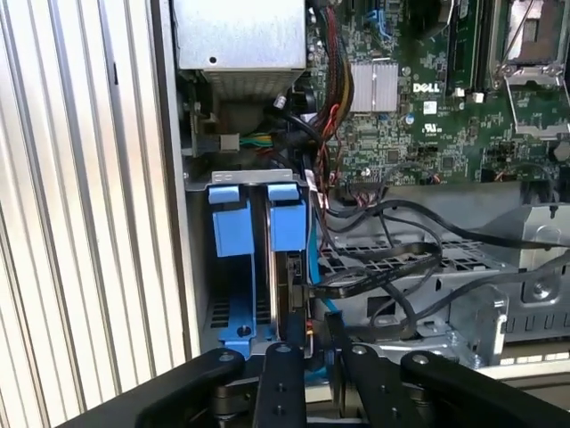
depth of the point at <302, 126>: 254mm.
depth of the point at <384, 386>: 88mm.
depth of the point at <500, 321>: 229mm.
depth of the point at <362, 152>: 338mm.
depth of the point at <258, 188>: 208mm.
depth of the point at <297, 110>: 302mm.
